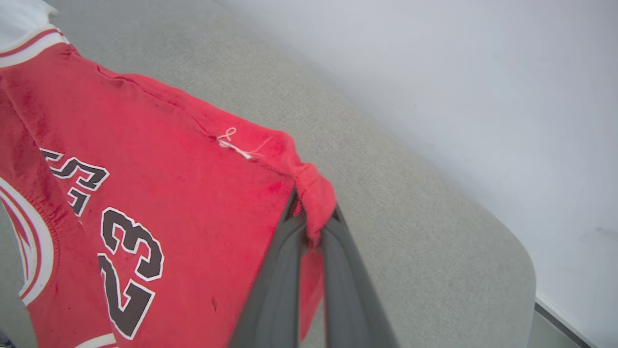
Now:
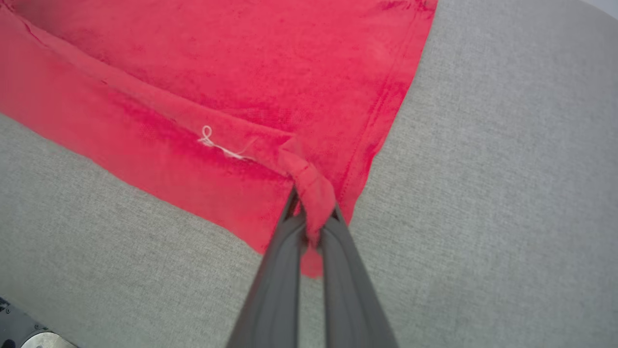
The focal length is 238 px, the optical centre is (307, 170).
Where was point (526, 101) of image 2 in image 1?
[416, 315]
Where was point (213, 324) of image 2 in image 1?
out of view
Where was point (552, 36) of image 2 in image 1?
[455, 263]
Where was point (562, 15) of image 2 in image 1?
[472, 244]
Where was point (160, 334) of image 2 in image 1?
out of view
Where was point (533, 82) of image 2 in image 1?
[426, 301]
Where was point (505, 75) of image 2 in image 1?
[409, 292]
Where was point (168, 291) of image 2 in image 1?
out of view
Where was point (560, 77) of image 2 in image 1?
[448, 300]
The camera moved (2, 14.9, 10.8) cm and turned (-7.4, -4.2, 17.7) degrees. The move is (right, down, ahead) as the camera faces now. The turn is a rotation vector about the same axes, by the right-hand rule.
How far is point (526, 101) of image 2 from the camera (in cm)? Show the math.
Same point in image 1: (416, 315)
Lens distortion: too large to triangulate
Estimated depth ≈ 19.1 cm
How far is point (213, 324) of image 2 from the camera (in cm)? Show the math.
Same point in image 1: out of view, so can't triangulate
Estimated depth ≈ 14.8 cm
